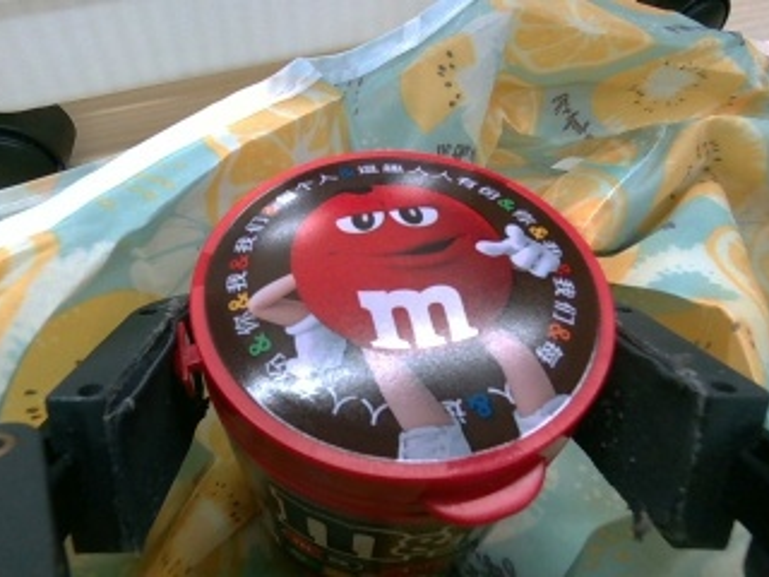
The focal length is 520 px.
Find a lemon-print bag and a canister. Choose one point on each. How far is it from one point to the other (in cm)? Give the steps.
Lemon-print bag: pixel (662, 121), depth ≈ 16.7 cm
Canister: pixel (404, 311), depth ≈ 6.9 cm
Gap in the image plane ≈ 11.1 cm
Depth gap = 16.7 - 6.9 = 9.8 cm
Distance = sqrt(gap in the image plane^2 + depth gap^2) = sqrt(11.1^2 + 9.8^2) = 14.8 cm
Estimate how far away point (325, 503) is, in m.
0.065
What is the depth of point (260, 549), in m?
0.122
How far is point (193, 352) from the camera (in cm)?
8.4
